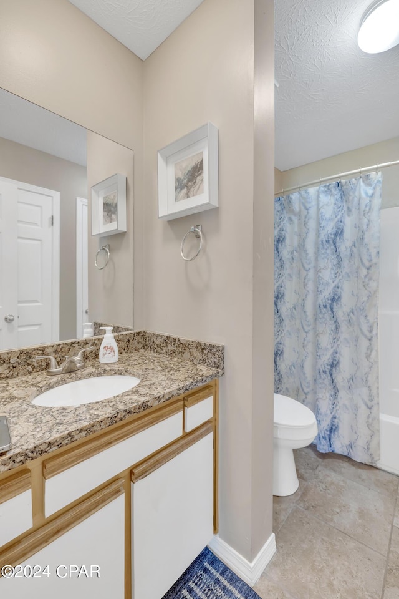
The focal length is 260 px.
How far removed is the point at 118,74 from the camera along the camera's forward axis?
4.65ft

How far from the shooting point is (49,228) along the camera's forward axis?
4.02 ft

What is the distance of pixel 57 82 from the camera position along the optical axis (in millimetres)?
1192

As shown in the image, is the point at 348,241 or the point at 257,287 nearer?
the point at 257,287

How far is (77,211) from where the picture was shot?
1.34 meters

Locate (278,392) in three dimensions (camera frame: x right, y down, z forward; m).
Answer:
(0.72, 0.85, 2.40)

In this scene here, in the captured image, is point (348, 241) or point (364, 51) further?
point (348, 241)

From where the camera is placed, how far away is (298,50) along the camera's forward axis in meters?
1.40

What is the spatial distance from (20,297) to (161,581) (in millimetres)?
1216

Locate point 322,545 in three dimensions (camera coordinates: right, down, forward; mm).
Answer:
(601, 1200, 1278)

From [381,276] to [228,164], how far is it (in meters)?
1.77

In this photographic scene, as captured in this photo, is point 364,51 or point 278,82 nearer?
point 364,51

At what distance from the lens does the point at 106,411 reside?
0.77 meters

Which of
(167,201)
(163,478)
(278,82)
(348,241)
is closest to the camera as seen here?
(163,478)

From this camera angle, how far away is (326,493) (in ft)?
5.29

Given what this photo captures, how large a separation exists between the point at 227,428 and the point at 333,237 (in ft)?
5.45

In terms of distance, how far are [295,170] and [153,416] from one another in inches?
105

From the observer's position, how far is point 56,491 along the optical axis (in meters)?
0.66

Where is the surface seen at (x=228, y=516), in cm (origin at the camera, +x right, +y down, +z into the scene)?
(13, 98, 118)

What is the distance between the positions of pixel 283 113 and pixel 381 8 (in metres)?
0.74

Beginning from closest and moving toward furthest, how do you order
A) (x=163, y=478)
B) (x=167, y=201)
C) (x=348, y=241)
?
(x=163, y=478) → (x=167, y=201) → (x=348, y=241)

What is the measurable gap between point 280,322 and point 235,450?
1405 mm

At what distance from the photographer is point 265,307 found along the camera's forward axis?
1143 millimetres
